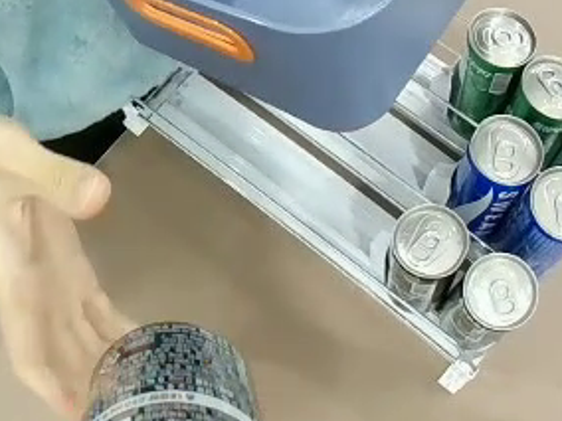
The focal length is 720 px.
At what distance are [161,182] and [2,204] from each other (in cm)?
31.5

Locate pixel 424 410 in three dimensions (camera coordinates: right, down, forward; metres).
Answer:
(0.119, 0.158, 0.554)

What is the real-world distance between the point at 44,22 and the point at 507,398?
1.583ft

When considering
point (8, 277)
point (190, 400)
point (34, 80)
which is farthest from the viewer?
point (34, 80)

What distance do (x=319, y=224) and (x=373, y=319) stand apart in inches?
3.63

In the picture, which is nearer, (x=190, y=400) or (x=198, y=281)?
(x=190, y=400)

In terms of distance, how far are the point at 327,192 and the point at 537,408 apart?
255 millimetres

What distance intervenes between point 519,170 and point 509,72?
8.0 centimetres

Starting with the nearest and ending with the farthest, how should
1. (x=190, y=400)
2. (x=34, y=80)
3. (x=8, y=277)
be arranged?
(x=190, y=400) < (x=8, y=277) < (x=34, y=80)

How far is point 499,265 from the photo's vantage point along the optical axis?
0.462 metres

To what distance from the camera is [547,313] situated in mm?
572

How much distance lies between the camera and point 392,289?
21.84 inches

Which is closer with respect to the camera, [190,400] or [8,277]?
[190,400]

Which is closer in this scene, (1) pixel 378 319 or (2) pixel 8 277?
(2) pixel 8 277

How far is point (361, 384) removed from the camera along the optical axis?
0.564 meters

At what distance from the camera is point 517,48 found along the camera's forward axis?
497 millimetres

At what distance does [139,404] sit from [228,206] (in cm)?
47.9

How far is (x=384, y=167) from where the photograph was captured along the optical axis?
61.9 cm

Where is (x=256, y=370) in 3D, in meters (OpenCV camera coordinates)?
(-0.019, 0.131, 0.572)

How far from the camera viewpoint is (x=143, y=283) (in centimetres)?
60.1

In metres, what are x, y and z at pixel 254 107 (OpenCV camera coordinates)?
(-0.023, -0.094, 0.646)

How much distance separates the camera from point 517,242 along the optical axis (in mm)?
504

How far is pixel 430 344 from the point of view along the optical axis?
56.9 centimetres
